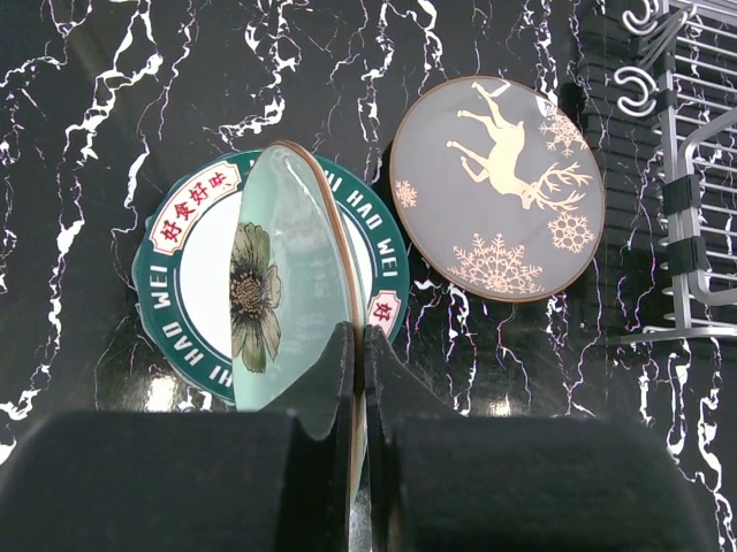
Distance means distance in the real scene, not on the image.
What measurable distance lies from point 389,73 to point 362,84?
0.106 feet

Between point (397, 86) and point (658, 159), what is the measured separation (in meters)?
0.303

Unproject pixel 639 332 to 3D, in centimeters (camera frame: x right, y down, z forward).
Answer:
(26.8, 5.3, 44.3)

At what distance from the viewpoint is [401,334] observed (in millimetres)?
384

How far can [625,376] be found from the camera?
0.430m

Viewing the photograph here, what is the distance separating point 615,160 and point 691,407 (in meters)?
0.264

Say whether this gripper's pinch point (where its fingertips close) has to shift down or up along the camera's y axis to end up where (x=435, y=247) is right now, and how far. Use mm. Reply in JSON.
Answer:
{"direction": "up", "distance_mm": 47}

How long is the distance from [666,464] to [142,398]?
35.8 centimetres

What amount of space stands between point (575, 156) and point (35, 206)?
466 mm

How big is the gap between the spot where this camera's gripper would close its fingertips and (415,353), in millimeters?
242

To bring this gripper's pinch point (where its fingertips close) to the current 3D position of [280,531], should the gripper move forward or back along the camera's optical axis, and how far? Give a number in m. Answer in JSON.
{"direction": "back", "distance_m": 0.115}

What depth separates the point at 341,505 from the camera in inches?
2.46

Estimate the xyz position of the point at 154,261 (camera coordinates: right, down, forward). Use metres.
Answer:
(-0.153, -0.013, 0.318)

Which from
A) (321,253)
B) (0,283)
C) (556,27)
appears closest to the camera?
(321,253)

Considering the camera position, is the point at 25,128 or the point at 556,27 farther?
the point at 556,27

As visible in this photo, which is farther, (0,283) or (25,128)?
(25,128)

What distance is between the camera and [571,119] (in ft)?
1.556

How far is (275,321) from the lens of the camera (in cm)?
20.3

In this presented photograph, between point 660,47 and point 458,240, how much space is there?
260 mm

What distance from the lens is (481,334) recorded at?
1.319 feet

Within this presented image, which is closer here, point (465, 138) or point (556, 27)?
point (465, 138)

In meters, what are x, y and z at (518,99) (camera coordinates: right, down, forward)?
(0.142, -0.173, 0.426)

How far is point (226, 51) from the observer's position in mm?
395

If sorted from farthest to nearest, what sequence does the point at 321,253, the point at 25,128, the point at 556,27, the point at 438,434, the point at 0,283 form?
the point at 556,27 → the point at 25,128 → the point at 0,283 → the point at 321,253 → the point at 438,434

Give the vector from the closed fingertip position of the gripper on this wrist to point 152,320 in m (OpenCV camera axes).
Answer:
(-0.149, 0.008, 0.160)

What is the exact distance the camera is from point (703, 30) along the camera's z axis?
541 mm

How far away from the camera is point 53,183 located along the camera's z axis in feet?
1.117
